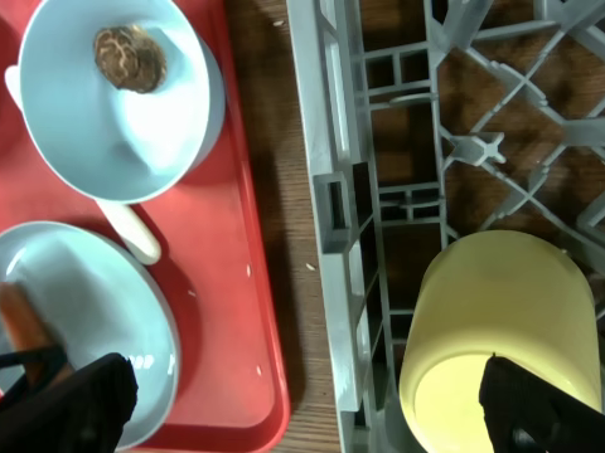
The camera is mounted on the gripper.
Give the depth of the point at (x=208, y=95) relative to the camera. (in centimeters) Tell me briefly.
I'd estimate 20.7 centimetres.
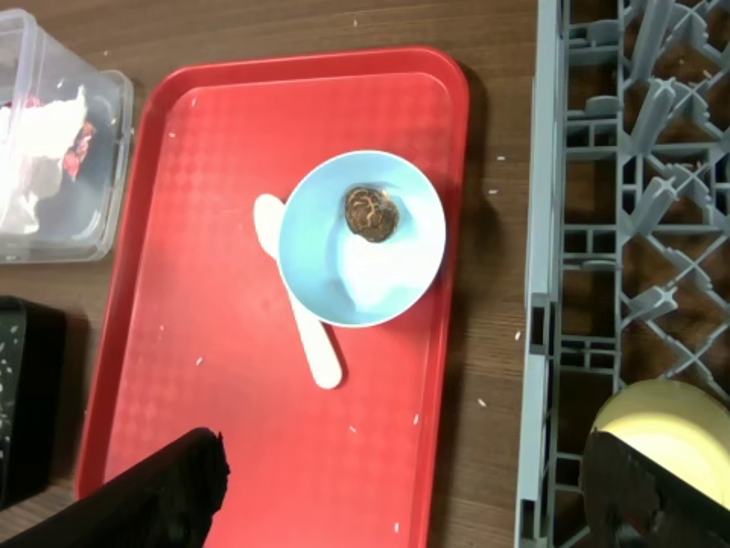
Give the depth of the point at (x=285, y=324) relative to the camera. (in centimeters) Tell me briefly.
I'd estimate 38.8 centimetres.
